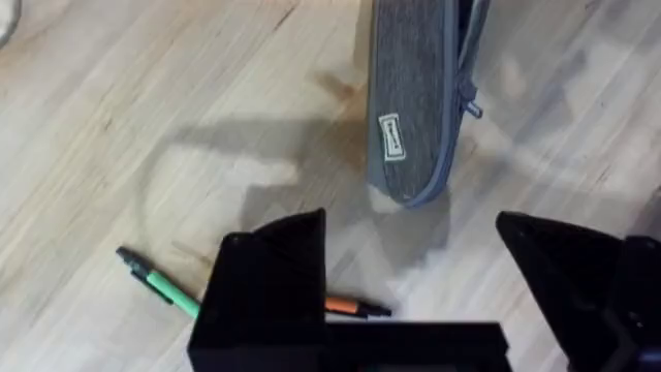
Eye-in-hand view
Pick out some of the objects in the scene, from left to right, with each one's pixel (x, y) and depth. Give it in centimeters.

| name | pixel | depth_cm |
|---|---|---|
| green pen | [142, 270] | 31.2 |
| orange pen | [336, 305] | 33.5 |
| gray pencil case | [423, 53] | 26.4 |

